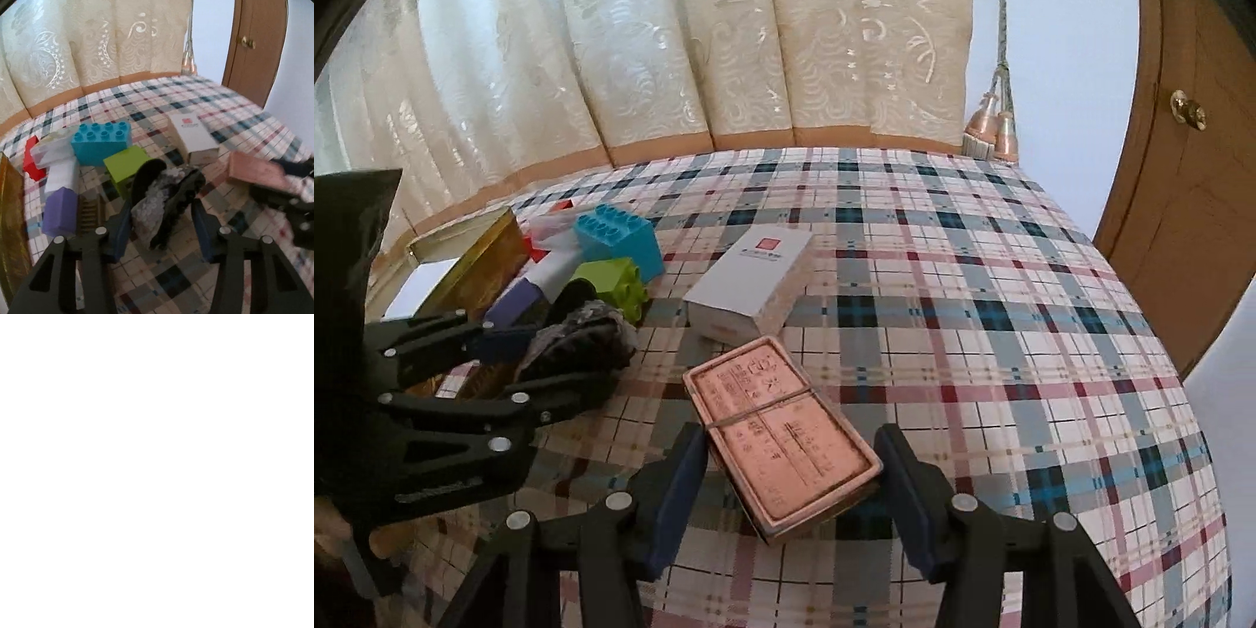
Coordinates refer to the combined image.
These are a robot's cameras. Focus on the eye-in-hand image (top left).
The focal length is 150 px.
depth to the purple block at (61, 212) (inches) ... 3.5
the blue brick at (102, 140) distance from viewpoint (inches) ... 5.5
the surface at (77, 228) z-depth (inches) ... 3.8
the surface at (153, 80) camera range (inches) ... 14.8
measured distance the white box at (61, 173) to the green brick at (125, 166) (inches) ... 3.0
